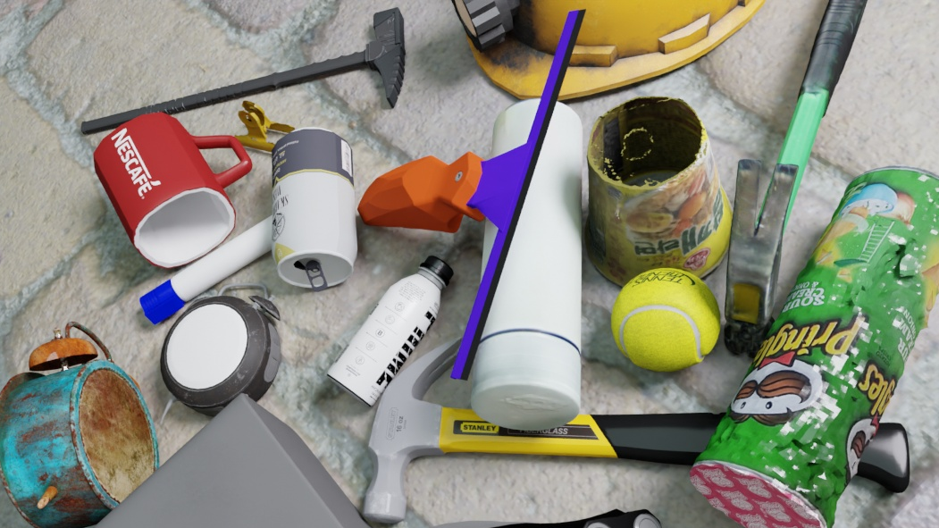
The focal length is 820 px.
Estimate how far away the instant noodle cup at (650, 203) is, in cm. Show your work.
Edges: (658, 96), (658, 268)
True size across the line of sight ≈ 11.1 cm
Size in pixels = 268 - 96 = 172 px
Distance = focal length · true size / size in pixels = 820 · 11.1 / 172 = 52.9 cm
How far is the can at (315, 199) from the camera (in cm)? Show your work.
Edges: (315, 127), (314, 291)
True size across the line of sight ≈ 12.6 cm
Size in pixels = √((315 - 314)² + (291 - 127)²) = 164 px
Distance = focal length · true size / size in pixels = 820 · 12.6 / 164 = 63.0 cm
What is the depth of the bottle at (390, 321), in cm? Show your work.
Edges: (444, 261), (348, 391)
True size across the line of sight ≈ 11.6 cm
Size in pixels = √((444 - 348)² + (391 - 261)²) = 162 px
Distance = focal length · true size / size in pixels = 820 · 11.6 / 162 = 58.7 cm
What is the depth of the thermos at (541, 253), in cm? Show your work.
Edges: (530, 99), (526, 431)
True size across the line of sight ≈ 22.0 cm
Size in pixels = √((530 - 526)² + (431 - 99)²) = 332 px
Distance = focal length · true size / size in pixels = 820 · 22.0 / 332 = 54.3 cm
